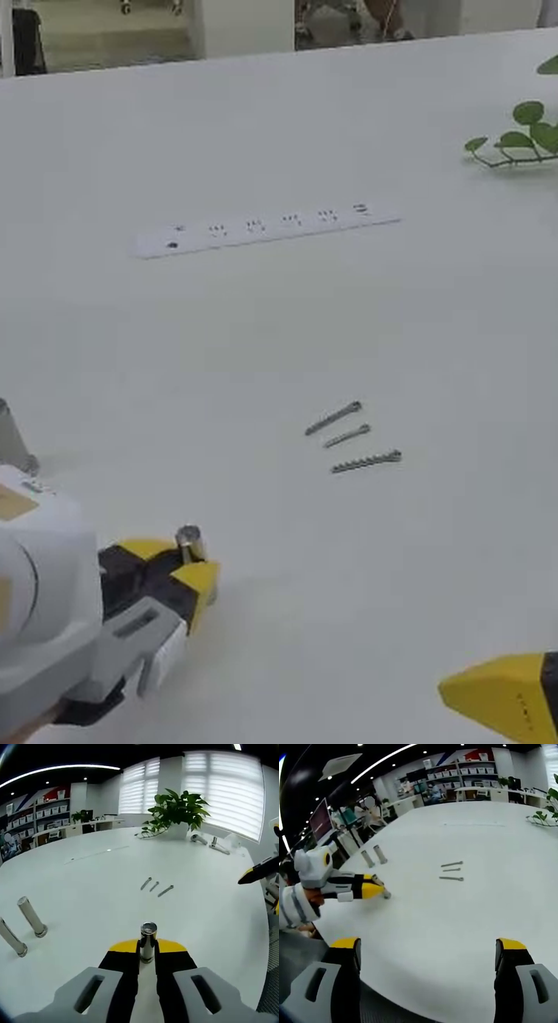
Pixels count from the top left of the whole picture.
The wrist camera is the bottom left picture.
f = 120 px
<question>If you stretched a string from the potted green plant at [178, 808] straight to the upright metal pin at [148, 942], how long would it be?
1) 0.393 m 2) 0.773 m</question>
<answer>2)</answer>
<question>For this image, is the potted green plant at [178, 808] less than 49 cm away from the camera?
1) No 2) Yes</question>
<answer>1)</answer>
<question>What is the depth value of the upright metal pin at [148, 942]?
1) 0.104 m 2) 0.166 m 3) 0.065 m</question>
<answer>1)</answer>
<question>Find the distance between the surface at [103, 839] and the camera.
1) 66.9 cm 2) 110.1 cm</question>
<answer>1)</answer>
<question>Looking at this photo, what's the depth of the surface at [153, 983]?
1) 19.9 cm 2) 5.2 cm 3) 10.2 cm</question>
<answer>3)</answer>
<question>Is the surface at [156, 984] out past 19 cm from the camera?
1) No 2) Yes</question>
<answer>1)</answer>
